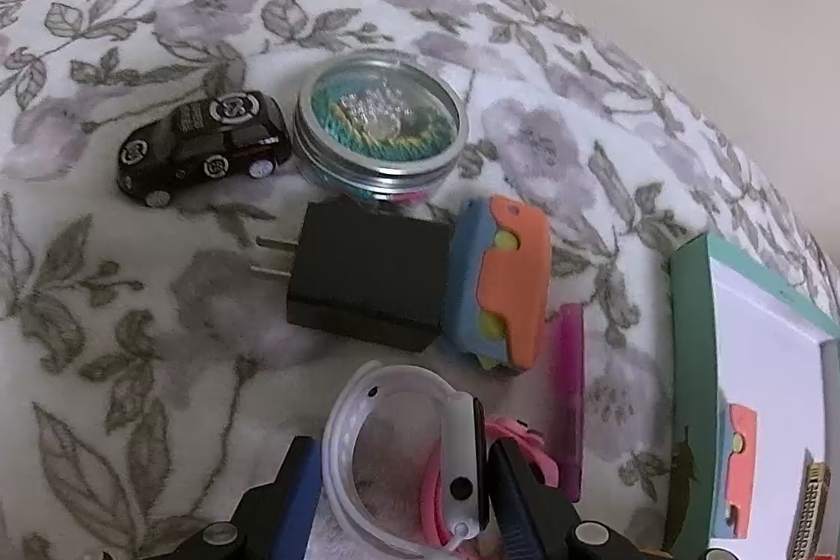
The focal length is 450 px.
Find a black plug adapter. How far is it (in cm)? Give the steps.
Pixel: (367, 277)
Edges: (338, 334), (368, 208)
Size in pixels = √((368 − 338)² + (334 − 208)²) = 130 px
Real size ≈ 4.4 cm
Depth = focal length × real size / size in pixels = 450 × 4.4 / 130 = 15.2 cm
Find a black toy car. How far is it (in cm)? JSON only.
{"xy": [232, 133], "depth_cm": 14.9}
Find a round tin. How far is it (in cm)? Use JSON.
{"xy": [379, 127], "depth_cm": 16.0}
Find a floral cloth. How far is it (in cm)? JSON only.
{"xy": [47, 367], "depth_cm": 12.8}
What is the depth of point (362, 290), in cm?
14.1
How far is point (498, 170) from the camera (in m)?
0.21
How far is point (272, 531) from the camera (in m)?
0.08
